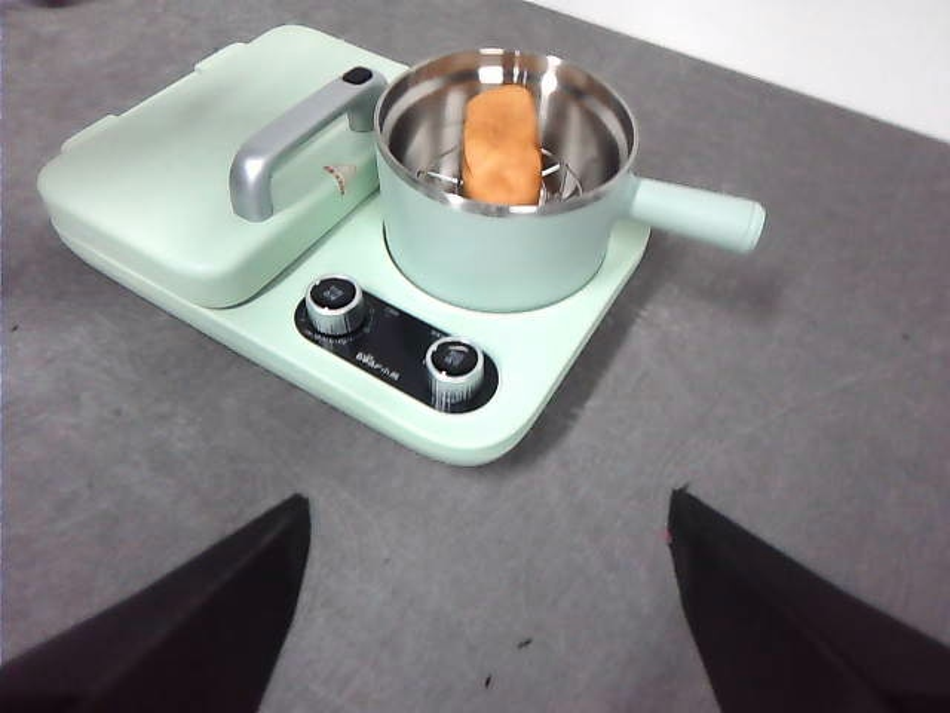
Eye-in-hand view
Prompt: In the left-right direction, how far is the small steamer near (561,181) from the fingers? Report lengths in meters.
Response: 0.050 right

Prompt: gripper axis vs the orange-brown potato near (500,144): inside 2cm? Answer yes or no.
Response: No.

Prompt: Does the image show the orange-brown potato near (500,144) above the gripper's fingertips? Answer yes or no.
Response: Yes.

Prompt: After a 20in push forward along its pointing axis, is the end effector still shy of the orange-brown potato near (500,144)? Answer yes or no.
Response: No.

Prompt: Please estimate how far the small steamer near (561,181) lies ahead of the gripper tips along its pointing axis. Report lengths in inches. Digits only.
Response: 14.1

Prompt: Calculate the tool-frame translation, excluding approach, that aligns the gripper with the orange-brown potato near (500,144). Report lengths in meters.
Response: 0.008 right; 0.045 up

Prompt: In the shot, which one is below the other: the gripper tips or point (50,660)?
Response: Point (50,660).

